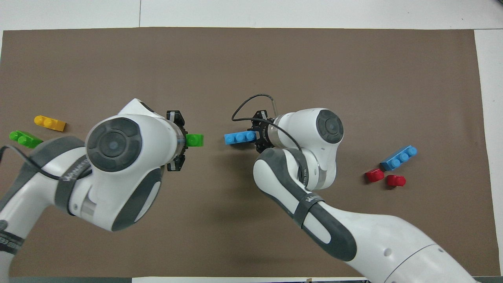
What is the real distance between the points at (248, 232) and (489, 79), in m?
0.921
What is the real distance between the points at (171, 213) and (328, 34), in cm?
76.9
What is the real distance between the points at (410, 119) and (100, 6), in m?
1.100
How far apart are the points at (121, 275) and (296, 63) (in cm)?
85.1
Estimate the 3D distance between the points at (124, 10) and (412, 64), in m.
0.980
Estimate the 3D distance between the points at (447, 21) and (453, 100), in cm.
27.5
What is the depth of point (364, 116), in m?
0.873
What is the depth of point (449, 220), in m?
0.831
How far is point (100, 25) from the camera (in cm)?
91.0
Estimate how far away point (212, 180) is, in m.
0.847
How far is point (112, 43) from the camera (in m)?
0.891
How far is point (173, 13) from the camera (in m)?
0.911
